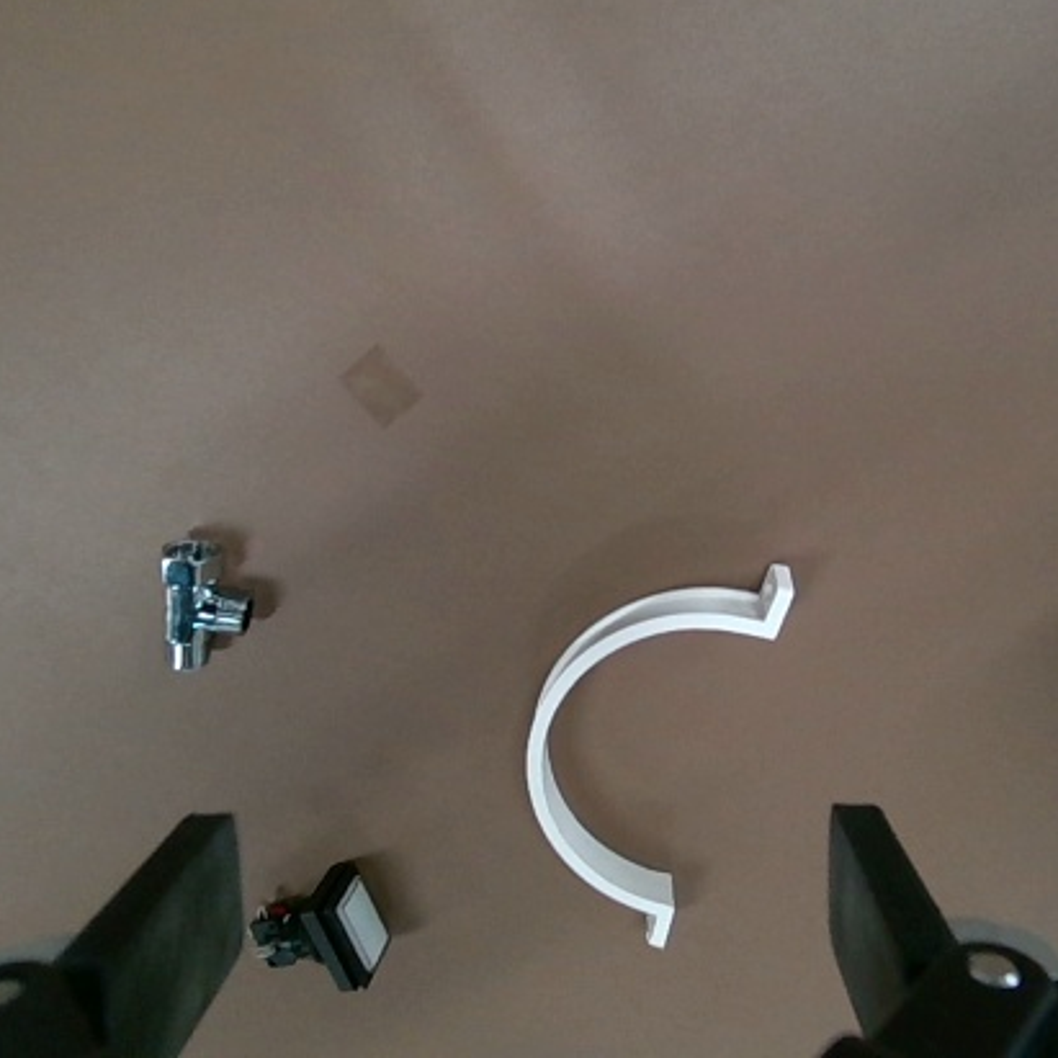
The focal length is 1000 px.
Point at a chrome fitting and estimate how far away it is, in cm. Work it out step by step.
Pixel: (194, 603)
Edge pixels: (203, 540), (211, 643)
Apparent span = sqrt((211 - 203)^2 + (643 - 540)^2) = 103 px
Actual span ≈ 4.9 cm
Distance from the camera = focal length * actual span / apparent span = 1000 * 4.9 / 103 = 47.6 cm
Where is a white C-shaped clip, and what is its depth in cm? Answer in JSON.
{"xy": [541, 760], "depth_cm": 45.6}
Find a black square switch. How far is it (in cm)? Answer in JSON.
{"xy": [333, 933], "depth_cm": 46.8}
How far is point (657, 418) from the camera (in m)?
0.427
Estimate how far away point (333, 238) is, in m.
0.409
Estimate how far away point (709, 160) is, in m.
0.398
